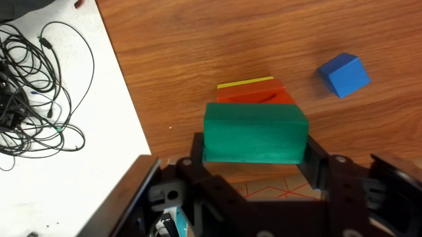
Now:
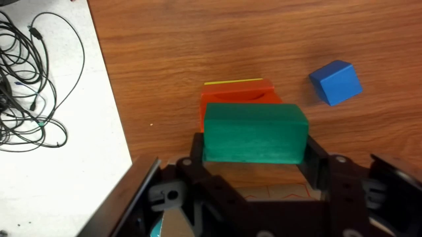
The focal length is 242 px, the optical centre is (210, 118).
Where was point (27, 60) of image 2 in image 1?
[40, 69]
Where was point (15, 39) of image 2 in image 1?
[26, 50]
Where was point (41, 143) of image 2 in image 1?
[61, 148]
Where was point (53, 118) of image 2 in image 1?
[70, 123]
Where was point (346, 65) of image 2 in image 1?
[353, 58]
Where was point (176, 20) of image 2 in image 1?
[186, 29]
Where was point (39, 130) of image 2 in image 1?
[58, 136]
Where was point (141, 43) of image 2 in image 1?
[156, 53]
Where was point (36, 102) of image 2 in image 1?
[53, 109]
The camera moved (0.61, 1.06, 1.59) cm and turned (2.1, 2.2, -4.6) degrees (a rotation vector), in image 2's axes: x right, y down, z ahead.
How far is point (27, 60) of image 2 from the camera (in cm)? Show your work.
Match in image 1: (40, 69)
Lens distortion: small
Without the rotation = (40, 69) rotated by (-2.1, -2.2, 4.6) degrees = (31, 63)
Shift in x = 31 - 27 = 4 px, too small to triangulate
Estimated depth ≈ 101.7 cm
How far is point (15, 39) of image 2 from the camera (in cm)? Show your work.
Match in image 1: (26, 50)
Lens distortion: small
Without the rotation = (26, 50) rotated by (-2.1, -2.2, 4.6) degrees = (19, 42)
Shift in x = 19 - 15 = 4 px, too small to triangulate
Estimated depth ≈ 98.8 cm
